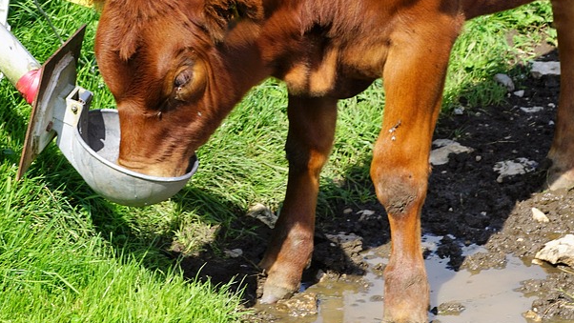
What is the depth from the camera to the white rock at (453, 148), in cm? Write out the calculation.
Edges: (432, 165), (471, 148)
Real size across the view ≈ 20.0 cm
Apparent size = sqrt((471 - 432)^2 + (165 - 148)^2) = 43 px
Focal length ≈ 1240 px
Distance = focal length * real size / apparent size = 1240 * 20.0 / 43 = 576.7 cm
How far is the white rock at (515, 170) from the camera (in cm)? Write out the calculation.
Edges: (496, 178), (537, 164)
Real size across the view ≈ 20.0 cm
Apparent size = sqrt((537 - 496)^2 + (178 - 164)^2) = 43 px
Distance = focal length * real size / apparent size = 1240 * 20.0 / 43 = 576.7 cm
